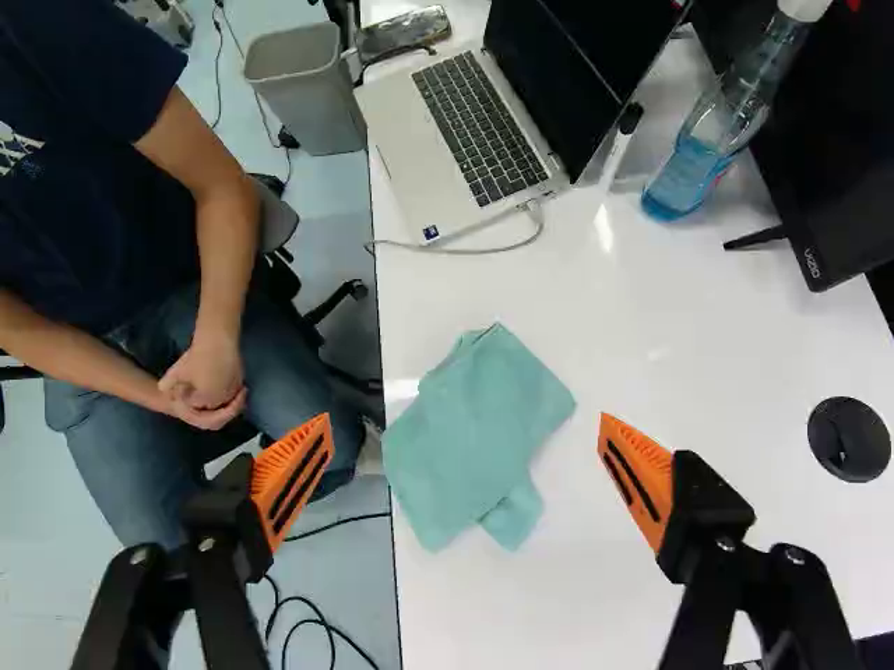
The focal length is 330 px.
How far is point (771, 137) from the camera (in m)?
0.369
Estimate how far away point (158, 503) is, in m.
0.528
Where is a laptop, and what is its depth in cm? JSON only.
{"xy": [456, 138], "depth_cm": 48.4}
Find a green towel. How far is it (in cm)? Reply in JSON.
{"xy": [478, 436], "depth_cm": 36.3}
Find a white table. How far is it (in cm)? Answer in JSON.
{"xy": [657, 328], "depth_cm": 40.0}
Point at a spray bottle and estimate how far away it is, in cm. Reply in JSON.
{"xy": [714, 133], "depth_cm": 32.1}
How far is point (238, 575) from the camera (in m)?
0.095
